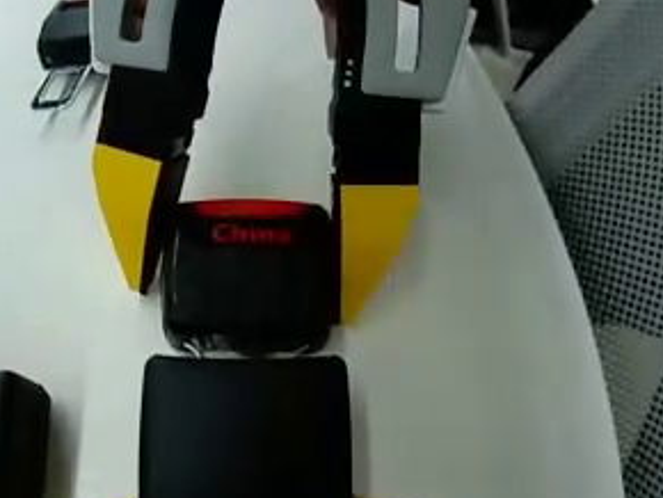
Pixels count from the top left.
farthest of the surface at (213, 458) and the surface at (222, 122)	the surface at (222, 122)
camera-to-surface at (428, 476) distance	0.133 m
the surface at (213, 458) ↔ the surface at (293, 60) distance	0.193 m
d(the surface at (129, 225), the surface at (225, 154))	0.065 m
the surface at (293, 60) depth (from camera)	0.229 m
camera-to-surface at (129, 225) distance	0.134 m
